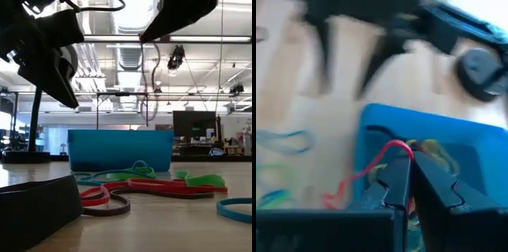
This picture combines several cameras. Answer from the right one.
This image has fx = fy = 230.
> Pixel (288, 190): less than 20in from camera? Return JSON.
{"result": true}
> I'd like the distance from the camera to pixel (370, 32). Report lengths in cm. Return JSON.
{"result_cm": 44.7}
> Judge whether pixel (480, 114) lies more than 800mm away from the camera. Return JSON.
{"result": false}
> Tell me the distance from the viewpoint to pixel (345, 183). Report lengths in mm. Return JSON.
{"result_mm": 307}
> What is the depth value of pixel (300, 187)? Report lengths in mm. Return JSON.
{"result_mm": 287}
